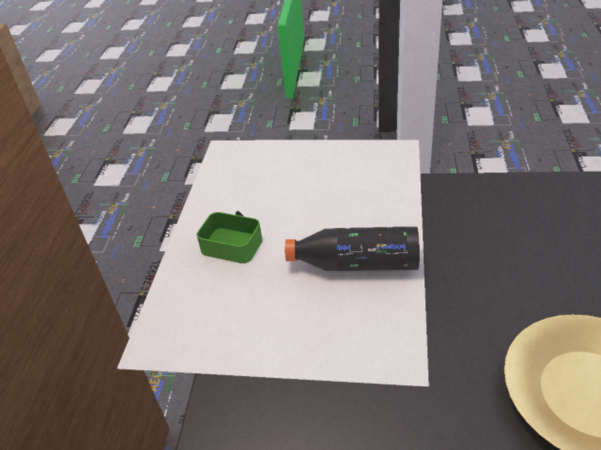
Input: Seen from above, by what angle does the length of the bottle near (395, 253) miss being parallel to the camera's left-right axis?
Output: 3 deg
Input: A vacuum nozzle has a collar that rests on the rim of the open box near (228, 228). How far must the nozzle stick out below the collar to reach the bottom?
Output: 3.1cm
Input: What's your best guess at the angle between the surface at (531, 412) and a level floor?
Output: 25 deg
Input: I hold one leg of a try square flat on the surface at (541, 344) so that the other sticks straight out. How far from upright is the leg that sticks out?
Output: 25 deg
